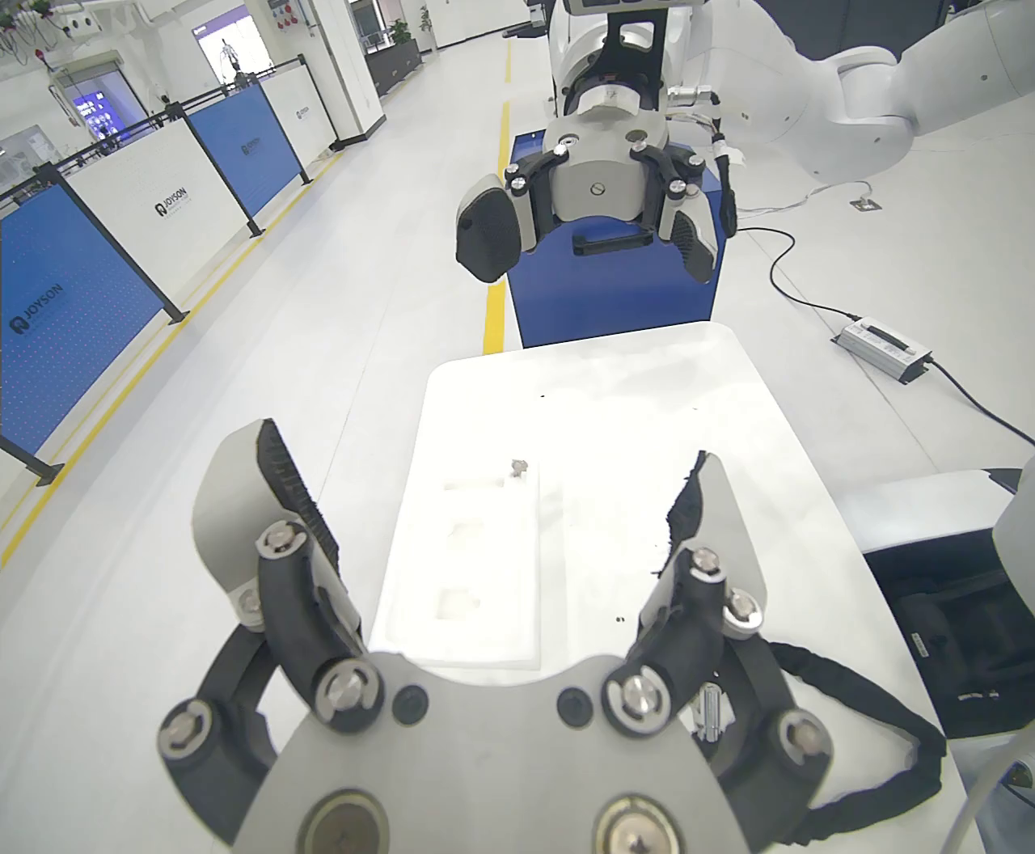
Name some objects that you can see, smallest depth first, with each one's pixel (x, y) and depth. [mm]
small metal part: [630, 824], 44 mm
small metal part: [350, 822], 45 mm
small metal part: [641, 705], 54 mm
small metal part: [575, 708], 56 mm
small metal part: [802, 736], 56 mm
small metal part: [411, 703], 57 mm
small metal part: [742, 615], 75 mm
small metal part: [281, 539], 87 mm
blue partition panel: [559, 295], 782 mm
silver power adapter: [904, 358], 1188 mm
white partition panel: [159, 196], 2727 mm
blue partition panel: [241, 131], 3492 mm
white partition panel: [292, 95], 4207 mm

